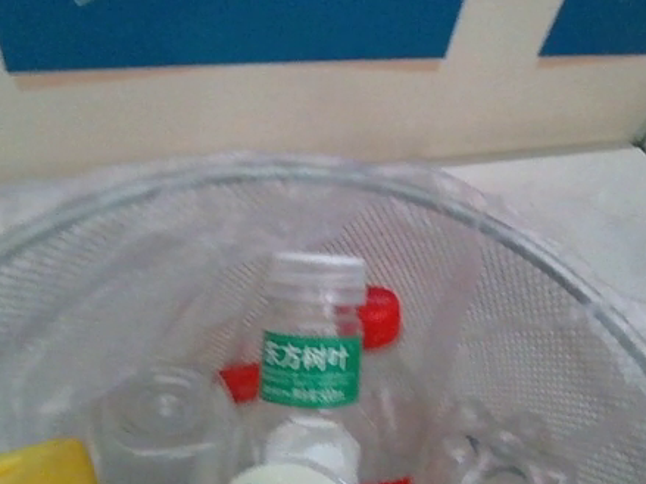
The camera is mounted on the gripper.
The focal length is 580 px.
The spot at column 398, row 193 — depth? roughly 23.3 cm
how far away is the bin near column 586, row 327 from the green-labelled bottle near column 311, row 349 roughly 10.7 cm
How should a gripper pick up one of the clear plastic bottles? Grip it gently around the body so the thin plastic doesn't crumple.
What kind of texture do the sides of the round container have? A fine mesh
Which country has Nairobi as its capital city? Kenya
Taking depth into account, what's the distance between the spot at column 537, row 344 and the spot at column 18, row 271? roughly 19.6 cm
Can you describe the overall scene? A round container with a metal-coloured rim and a clear plastic liner holds several clear plastic bottles. Behind it is a pale wall with blue panels on it.
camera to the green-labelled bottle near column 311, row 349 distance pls roughly 22.8 cm
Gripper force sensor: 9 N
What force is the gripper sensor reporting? 9 N
